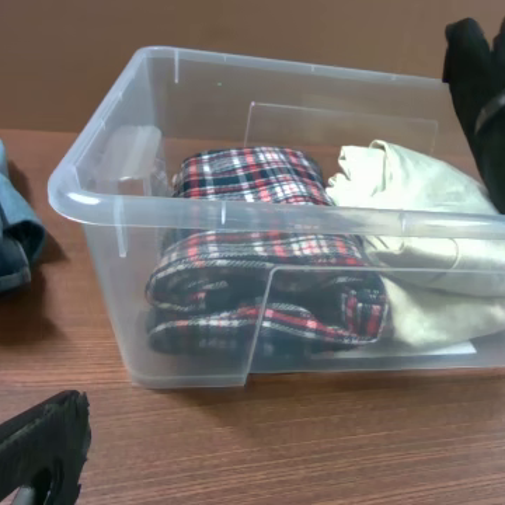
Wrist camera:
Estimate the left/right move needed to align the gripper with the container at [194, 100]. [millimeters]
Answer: 109 to the left
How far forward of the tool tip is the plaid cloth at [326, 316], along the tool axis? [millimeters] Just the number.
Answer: 140
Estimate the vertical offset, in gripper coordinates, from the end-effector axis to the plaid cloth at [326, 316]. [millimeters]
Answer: 69 down
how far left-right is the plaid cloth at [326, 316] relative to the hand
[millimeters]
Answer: 8 to the right
